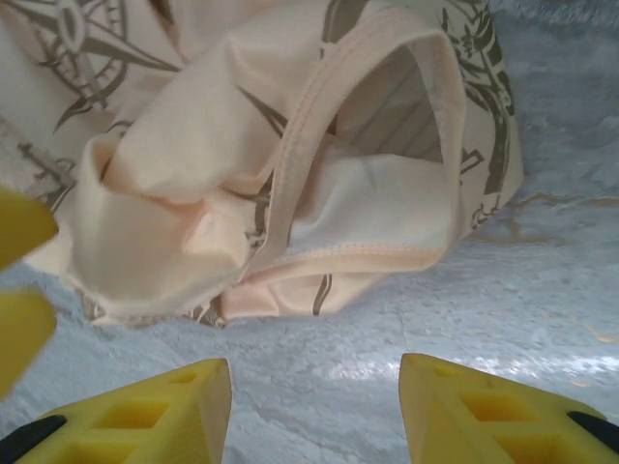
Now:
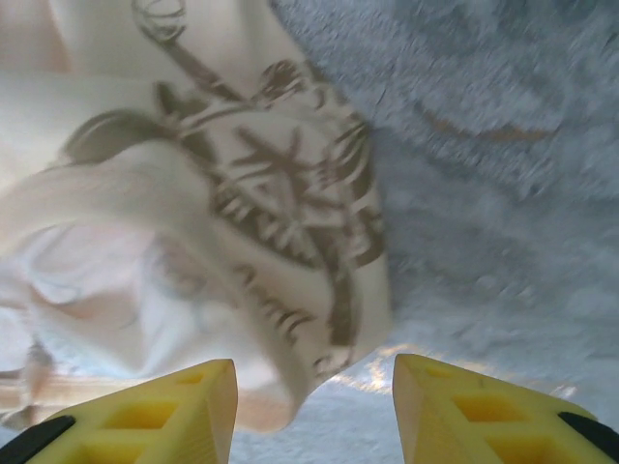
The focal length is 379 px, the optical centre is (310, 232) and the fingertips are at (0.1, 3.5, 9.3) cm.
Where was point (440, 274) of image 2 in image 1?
[563, 125]
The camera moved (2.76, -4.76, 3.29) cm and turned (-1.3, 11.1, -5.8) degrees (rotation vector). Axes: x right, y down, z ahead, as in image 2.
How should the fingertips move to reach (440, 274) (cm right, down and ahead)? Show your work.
In image 1: (563, 125)
Lens distortion: small
With the camera's turn undone = (563, 125) rotated by (1.3, -11.1, 5.8) degrees = (478, 147)
Disparity in y = 147 - 274 = -127 px
Pixels from centre = 147 - 232 = -85 px
Depth = (focal length · move down - pixels from centre · move ahead) / disparity = (379 · (-4.76) - (-85) · 3.29) / (-127) = (-1804.04 - (-279.65)) / (-127) = -1524.39 / (-127) = 12.0 cm
Right of the camera = (x - centre x) · depth / focal length = (440 - 310) · 12.0 / 379 = 4.1 cm
Down from the camera = (y - centre y) · depth / focal length = (274 - 232) · 12.0 / 379 = 1.3 cm
Offset = (right, down, depth) - fingertips = (4.1, 1.3, 12.0) - (0.1, 3.5, 9.3) = (4.0, -2.2, 2.7) cm
Between the fingers? no
